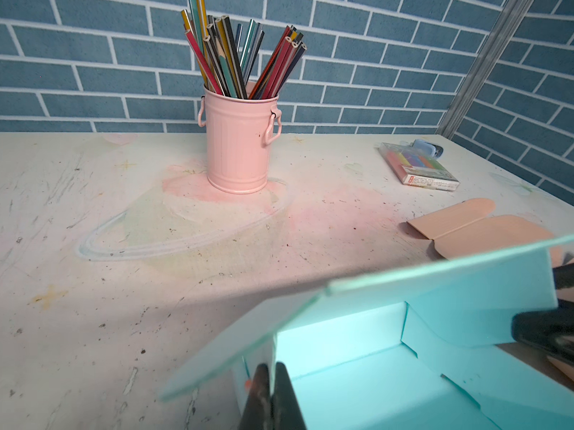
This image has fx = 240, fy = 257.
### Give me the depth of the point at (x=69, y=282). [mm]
Looks like 200 millimeters.

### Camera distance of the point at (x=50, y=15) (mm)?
About 352 millimeters from the camera.

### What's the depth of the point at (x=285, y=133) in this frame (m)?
The depth is 0.604 meters.

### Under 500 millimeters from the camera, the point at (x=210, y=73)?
Yes

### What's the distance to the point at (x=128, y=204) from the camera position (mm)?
Close to 291 millimeters.

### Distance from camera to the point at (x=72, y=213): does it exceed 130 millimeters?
Yes

